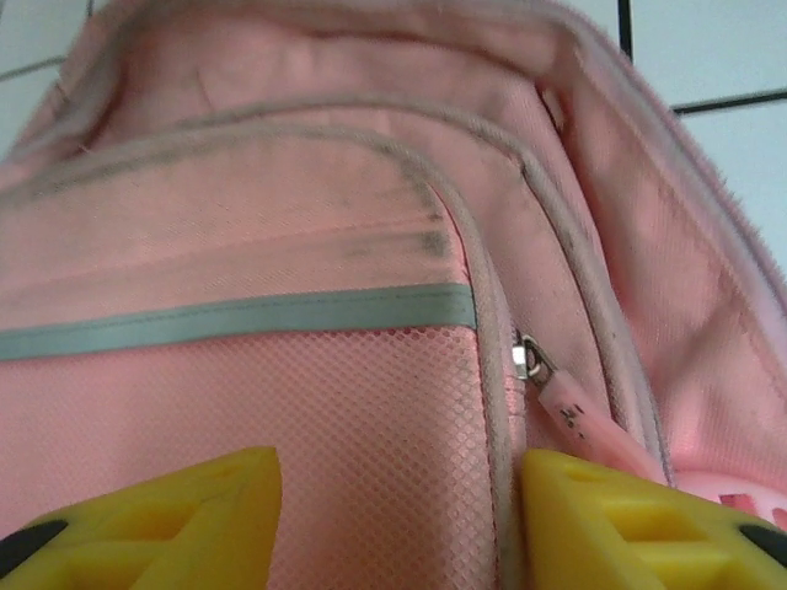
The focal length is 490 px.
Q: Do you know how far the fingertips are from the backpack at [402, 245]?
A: About 5cm.
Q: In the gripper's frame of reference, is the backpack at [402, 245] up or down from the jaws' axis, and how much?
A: 3cm up.
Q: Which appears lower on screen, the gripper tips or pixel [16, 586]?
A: Pixel [16, 586].
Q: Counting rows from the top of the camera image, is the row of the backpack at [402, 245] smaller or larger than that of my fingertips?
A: Smaller.
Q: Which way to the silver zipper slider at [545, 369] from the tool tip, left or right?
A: Right.
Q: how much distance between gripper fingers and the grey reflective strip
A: About 3cm.
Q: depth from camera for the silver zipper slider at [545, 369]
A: About 11cm.
